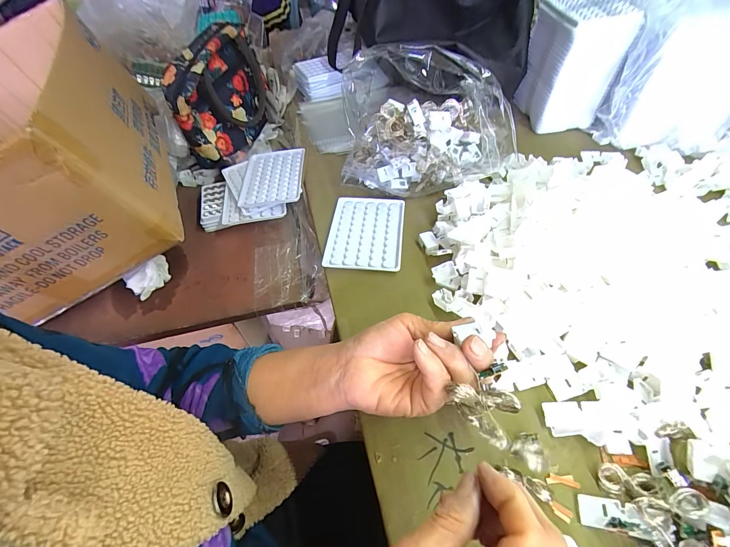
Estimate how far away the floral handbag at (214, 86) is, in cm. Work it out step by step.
Endpoints: (194, 38), (244, 149)
True span: about 20.9 cm
Span in pixels = sqrt((244 - 194)^2 + (149 - 38)^2) = 122 px
Focal length: about 340 px
Distance from the camera = focal length * true span / span in pixels = 340 * 20.9 / 122 = 58.2 cm
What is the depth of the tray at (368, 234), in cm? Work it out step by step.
Endpoints: (327, 235), (402, 235)
True span: about 9.9 cm
Span in pixels = 402 - 327 = 75 px
Distance from the camera = focal length * true span / span in pixels = 340 * 9.9 / 75 = 44.9 cm
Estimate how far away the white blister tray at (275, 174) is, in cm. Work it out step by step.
Endpoints: (243, 179), (302, 179)
True span: about 9.5 cm
Span in pixels = 302 - 243 = 59 px
Distance from the camera = focal length * true span / span in pixels = 340 * 9.5 / 59 = 54.7 cm
